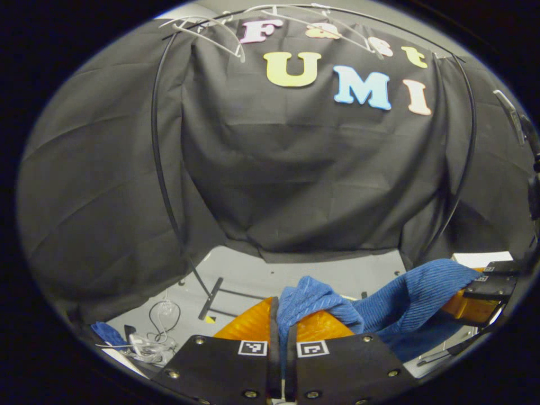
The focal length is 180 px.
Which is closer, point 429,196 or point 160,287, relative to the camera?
point 429,196

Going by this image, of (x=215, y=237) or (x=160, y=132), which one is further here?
(x=215, y=237)

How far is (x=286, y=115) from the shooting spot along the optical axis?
31.58 inches

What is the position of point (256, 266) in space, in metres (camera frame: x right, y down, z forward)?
(-0.095, 0.492, 1.151)

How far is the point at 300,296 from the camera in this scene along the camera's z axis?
0.355 feet

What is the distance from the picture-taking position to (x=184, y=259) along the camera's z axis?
109.6cm

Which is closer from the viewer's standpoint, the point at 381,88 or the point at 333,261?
the point at 381,88

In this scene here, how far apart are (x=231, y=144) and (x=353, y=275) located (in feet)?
3.831

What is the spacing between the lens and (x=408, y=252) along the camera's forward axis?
3.124ft

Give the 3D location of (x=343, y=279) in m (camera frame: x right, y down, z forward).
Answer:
(0.461, 0.555, 0.972)

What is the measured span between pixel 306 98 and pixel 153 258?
135.8 cm

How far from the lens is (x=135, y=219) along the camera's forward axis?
2.580 ft

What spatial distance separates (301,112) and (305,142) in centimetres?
17.5

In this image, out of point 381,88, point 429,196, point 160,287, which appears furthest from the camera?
point 160,287

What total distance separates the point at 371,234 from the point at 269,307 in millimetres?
1165

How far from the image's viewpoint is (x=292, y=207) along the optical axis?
3.390 ft

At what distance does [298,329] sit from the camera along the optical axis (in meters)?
0.083

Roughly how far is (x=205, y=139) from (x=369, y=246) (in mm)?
1335

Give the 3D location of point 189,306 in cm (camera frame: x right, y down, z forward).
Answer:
(-54.0, 76.1, 90.3)

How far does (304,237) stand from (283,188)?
372 mm

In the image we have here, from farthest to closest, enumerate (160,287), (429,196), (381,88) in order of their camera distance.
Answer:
(160,287) → (429,196) → (381,88)

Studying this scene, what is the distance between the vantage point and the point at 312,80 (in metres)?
0.711

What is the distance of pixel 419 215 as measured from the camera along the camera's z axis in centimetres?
89.1
